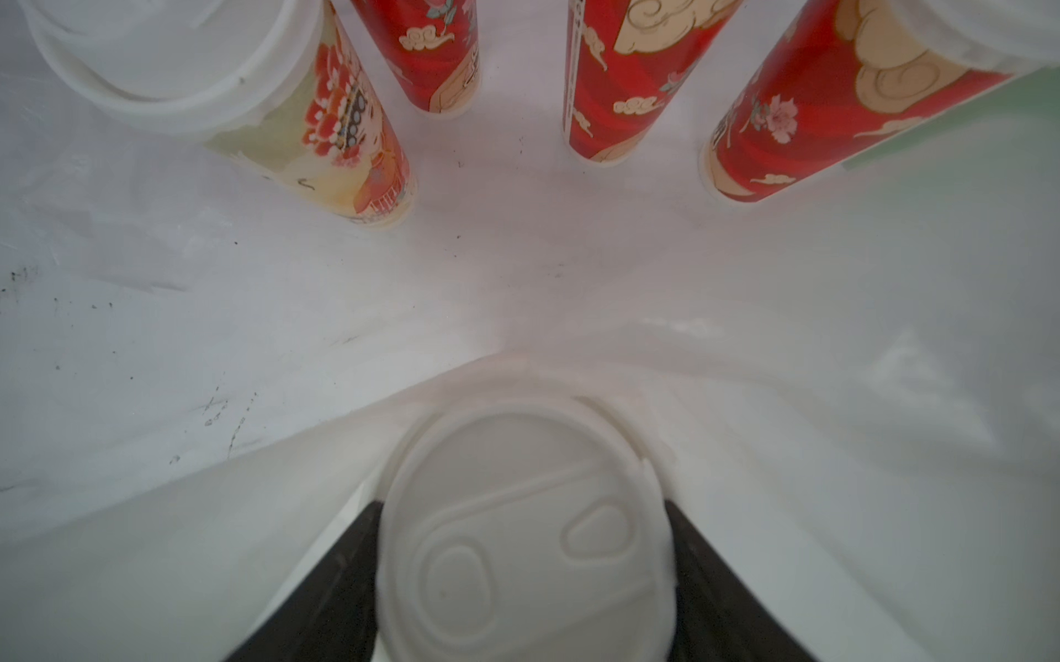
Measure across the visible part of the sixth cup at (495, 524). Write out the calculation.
Physical span ≈ 6.1 cm
Edge pixels: (380, 524), (669, 524)
Span in pixels = 669 - 380 = 289 px
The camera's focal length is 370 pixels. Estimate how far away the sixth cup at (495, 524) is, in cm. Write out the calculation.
Depth = focal length * physical span / span in pixels = 370 * 6.1 / 289 = 7.8 cm
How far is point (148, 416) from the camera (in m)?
0.27
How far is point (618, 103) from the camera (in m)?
0.19
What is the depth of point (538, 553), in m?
0.08
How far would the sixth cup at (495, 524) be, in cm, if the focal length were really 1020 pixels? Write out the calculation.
Depth = focal length * physical span / span in pixels = 1020 * 6.1 / 289 = 21.5 cm
